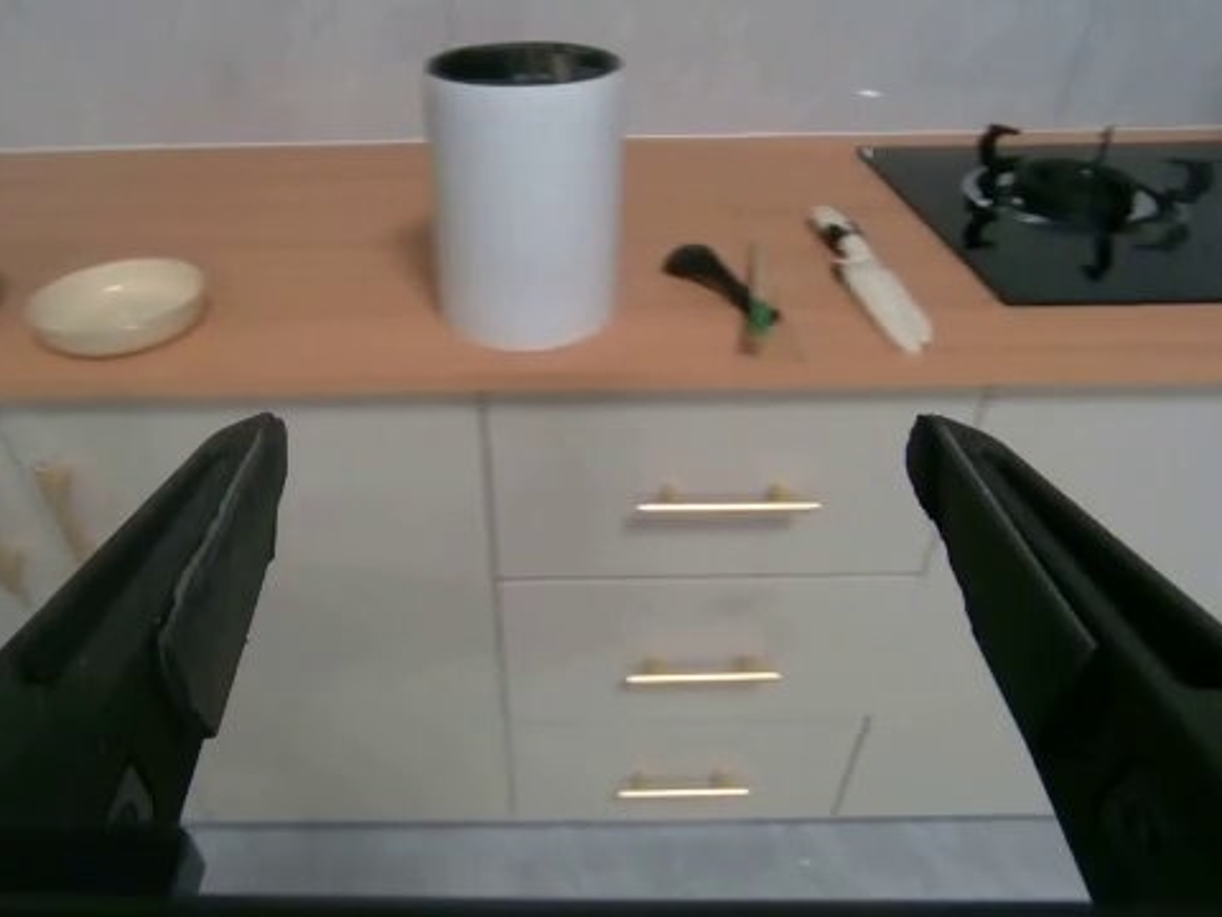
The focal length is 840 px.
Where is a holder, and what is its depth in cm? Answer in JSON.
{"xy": [525, 189], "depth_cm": 54.1}
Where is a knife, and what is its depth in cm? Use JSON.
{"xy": [869, 276], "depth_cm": 68.3}
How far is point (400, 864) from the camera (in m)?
1.061
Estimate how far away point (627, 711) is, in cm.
86.3
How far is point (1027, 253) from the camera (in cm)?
75.0
